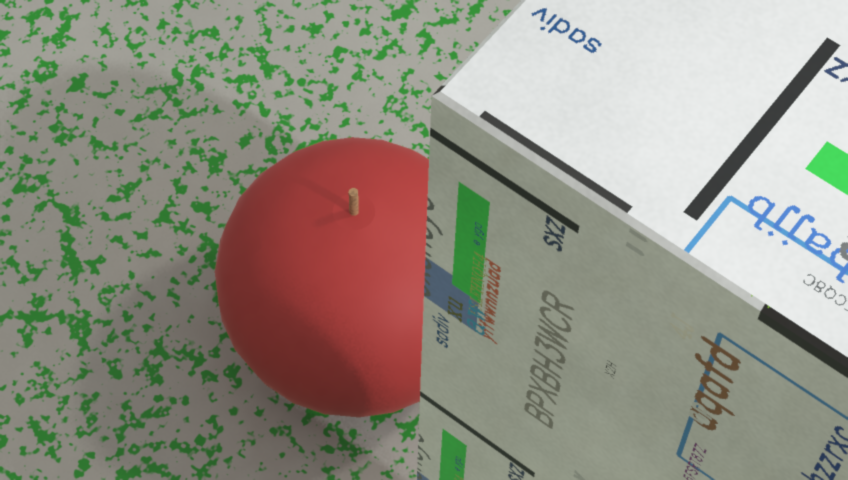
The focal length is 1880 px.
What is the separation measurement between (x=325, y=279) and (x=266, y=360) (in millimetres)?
32

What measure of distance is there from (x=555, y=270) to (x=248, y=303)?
0.267 metres

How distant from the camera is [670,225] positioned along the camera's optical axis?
22.7 cm

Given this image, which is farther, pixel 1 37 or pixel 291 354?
pixel 1 37

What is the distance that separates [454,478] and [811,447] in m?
0.105

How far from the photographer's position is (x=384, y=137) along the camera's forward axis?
601 millimetres

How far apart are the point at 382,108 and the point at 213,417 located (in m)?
0.120

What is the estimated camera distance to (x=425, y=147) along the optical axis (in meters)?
0.599

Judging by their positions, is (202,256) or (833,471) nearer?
(833,471)

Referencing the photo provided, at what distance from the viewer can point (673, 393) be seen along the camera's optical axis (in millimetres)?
252

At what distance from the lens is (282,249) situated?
0.501 metres

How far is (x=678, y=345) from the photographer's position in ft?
0.793

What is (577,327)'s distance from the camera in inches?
10.11

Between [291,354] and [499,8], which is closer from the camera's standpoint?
[291,354]

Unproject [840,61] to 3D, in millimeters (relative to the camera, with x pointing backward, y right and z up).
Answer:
(-239, 53, 23)

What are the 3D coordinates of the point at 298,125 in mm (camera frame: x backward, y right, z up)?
(-602, -40, 37)

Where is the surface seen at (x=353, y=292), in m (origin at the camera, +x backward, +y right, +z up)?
(-0.496, -0.019, -0.014)

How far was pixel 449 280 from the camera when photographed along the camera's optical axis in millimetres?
273

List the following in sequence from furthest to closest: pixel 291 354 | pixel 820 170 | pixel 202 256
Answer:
pixel 202 256, pixel 291 354, pixel 820 170

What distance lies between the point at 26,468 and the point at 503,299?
1.016ft

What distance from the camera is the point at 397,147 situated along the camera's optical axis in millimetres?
526

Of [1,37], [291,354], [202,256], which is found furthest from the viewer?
[1,37]
